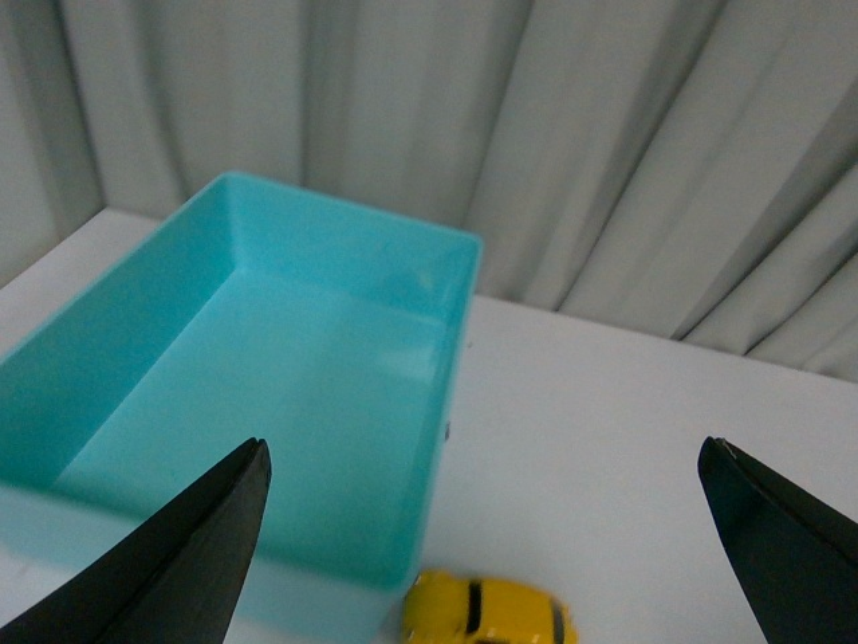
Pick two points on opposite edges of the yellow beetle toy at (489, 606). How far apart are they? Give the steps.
Real span ≈ 9.8 cm
Opposite edges: (402, 606), (567, 606)
Span in pixels = 567 - 402 = 165 px
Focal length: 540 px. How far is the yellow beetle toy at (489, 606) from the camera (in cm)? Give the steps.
Depth = focal length · real span / span in pixels = 540 · 9.8 / 165 = 32.1 cm
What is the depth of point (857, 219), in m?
0.46
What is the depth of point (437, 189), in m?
0.50
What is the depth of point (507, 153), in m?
0.46
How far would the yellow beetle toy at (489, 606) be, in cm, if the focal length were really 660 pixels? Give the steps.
Depth = focal length · real span / span in pixels = 660 · 9.8 / 165 = 39.2 cm
